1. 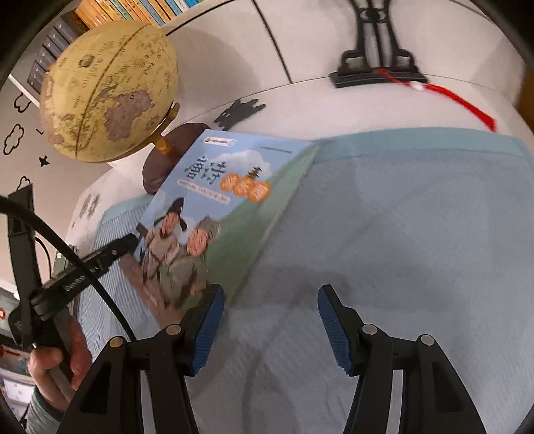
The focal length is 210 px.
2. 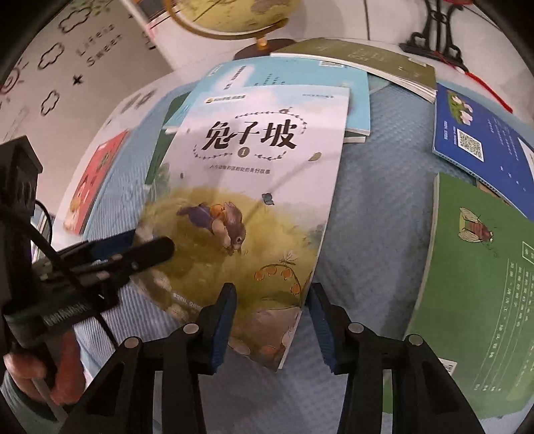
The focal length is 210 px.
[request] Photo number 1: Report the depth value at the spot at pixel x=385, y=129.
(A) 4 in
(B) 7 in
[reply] B
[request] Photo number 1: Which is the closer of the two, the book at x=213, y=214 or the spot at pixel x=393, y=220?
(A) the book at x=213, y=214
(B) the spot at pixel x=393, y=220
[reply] B
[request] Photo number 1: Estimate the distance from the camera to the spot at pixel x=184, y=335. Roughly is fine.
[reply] 3 in
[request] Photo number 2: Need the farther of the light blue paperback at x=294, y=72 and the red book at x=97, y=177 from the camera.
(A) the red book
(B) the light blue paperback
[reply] A
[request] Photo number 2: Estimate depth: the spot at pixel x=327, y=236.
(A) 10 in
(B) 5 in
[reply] B
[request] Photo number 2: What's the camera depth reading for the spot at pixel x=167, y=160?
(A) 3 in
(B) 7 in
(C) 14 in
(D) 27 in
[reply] B
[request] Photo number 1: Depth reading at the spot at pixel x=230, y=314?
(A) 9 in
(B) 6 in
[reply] B
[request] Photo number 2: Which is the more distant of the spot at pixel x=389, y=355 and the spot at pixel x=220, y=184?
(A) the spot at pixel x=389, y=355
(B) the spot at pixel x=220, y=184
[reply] B
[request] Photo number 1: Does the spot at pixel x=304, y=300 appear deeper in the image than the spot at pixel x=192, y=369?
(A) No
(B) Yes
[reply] B
